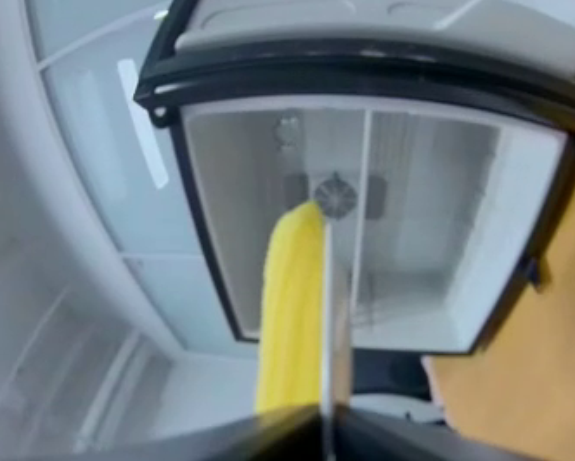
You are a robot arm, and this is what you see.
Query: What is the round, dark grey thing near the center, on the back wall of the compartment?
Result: It looks like a round fan or vent cover.
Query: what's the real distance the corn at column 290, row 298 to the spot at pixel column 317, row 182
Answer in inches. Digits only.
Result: 15.3
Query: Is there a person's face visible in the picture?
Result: No, there is no face in view.
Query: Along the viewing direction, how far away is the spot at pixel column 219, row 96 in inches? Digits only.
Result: 9.6
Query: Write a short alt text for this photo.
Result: A wrist camera view of a gripper with a yellow ear of corn in front of an open, white-lined compartment with a black rim.
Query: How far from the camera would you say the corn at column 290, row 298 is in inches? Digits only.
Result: 5.0
